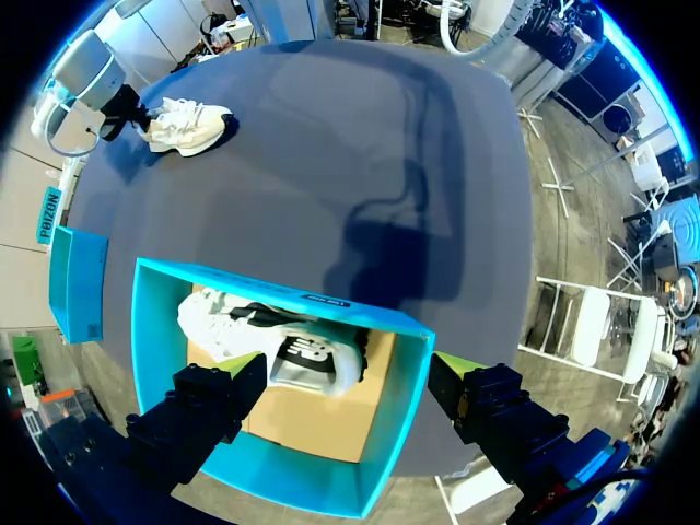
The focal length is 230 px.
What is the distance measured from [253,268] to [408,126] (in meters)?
0.371

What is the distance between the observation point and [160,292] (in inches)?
10.34

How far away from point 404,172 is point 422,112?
15.7cm

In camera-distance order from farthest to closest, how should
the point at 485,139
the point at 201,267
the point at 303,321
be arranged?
the point at 485,139, the point at 201,267, the point at 303,321

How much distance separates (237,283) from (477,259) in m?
0.348

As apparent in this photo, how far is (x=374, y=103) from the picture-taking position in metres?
0.366

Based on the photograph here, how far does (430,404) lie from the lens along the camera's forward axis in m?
0.317

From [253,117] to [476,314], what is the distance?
1.838 ft

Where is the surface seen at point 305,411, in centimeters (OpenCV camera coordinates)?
(-7.0, 23.5, 32.1)

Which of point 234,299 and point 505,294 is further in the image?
point 505,294

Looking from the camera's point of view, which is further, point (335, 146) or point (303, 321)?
point (335, 146)

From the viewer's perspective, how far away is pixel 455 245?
1.112 ft

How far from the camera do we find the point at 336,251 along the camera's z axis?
34.5 cm

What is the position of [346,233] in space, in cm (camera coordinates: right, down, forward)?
(-0.3, -5.2, 34.7)

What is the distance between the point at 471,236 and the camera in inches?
13.34

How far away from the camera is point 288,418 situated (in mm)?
321

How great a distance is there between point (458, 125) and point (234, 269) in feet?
1.631

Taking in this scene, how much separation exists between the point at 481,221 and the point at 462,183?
2.92 inches

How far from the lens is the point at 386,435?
0.739ft

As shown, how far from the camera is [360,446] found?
1.023 ft

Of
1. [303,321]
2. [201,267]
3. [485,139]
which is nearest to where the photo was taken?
[303,321]

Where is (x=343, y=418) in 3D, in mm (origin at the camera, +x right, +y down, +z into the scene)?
(-7, 244, 318)
